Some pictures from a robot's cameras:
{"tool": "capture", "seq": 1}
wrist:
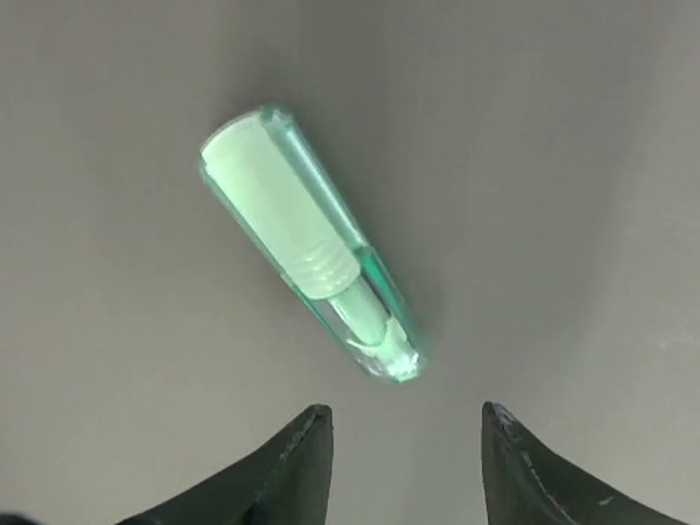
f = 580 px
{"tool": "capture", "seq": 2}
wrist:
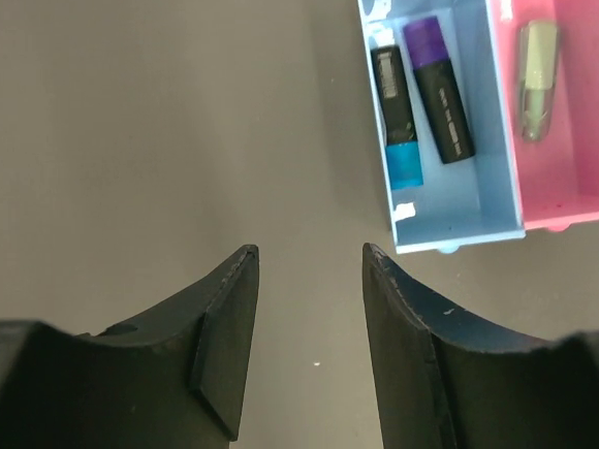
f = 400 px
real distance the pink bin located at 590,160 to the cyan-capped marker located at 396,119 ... 13.7 cm
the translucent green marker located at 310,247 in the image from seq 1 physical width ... 2.5 cm
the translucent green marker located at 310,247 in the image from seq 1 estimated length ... 8.4 cm
